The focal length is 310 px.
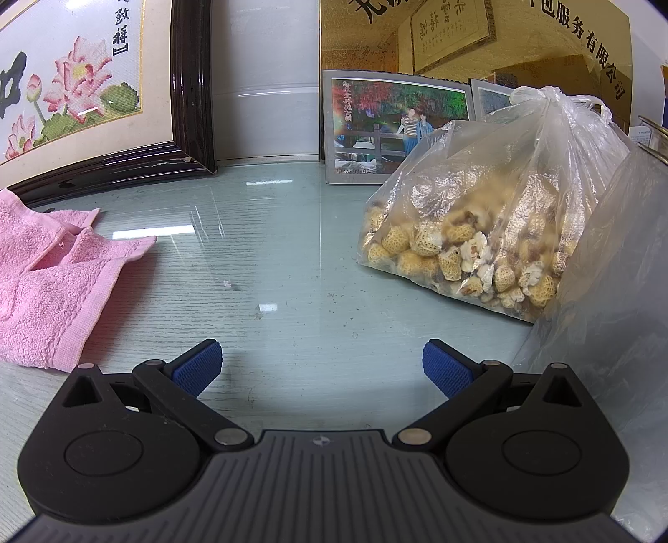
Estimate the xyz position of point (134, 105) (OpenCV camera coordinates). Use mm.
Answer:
(-241, -214, 293)

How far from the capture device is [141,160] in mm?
320

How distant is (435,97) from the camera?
1.022 feet

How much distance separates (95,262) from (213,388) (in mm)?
153

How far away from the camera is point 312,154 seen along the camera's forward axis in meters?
0.401

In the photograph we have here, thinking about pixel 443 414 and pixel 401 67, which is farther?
pixel 401 67

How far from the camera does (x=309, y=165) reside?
369 mm

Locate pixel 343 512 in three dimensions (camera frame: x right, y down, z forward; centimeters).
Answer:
(0.3, 3.7, 3.8)

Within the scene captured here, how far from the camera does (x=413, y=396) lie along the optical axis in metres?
0.141

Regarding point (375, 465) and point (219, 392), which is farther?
point (219, 392)

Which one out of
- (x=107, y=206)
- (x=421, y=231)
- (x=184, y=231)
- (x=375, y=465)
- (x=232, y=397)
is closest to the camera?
(x=375, y=465)

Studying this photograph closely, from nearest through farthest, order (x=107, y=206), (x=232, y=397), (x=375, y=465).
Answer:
(x=375, y=465)
(x=232, y=397)
(x=107, y=206)

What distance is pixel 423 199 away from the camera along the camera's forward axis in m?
0.176

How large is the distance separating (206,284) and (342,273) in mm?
94

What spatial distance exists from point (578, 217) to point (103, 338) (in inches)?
12.17

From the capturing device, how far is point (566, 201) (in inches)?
5.61

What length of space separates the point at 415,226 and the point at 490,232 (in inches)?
1.79

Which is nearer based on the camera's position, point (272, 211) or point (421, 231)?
point (421, 231)

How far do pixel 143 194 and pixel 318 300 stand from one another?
0.279m

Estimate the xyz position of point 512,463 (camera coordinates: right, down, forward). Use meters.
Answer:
(0.035, 0.035, 0.042)

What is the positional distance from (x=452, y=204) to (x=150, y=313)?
7.95 inches

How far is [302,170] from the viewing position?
14.06 inches

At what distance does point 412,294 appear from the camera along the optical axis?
19.7 centimetres
